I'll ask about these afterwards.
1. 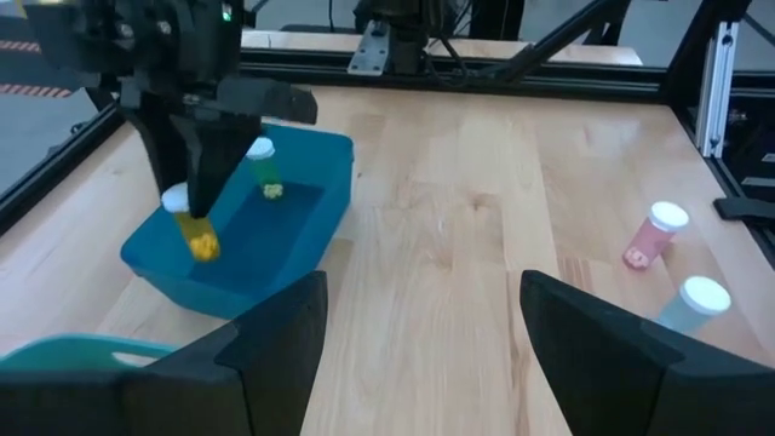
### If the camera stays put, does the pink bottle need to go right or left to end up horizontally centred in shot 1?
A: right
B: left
B

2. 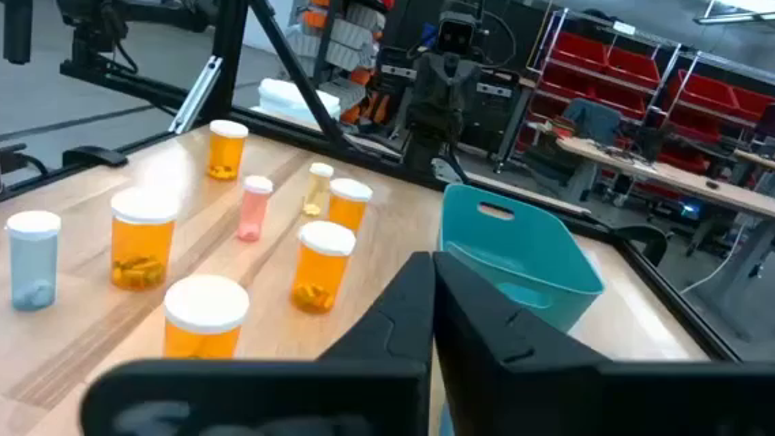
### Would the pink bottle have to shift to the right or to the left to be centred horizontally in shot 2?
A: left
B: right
B

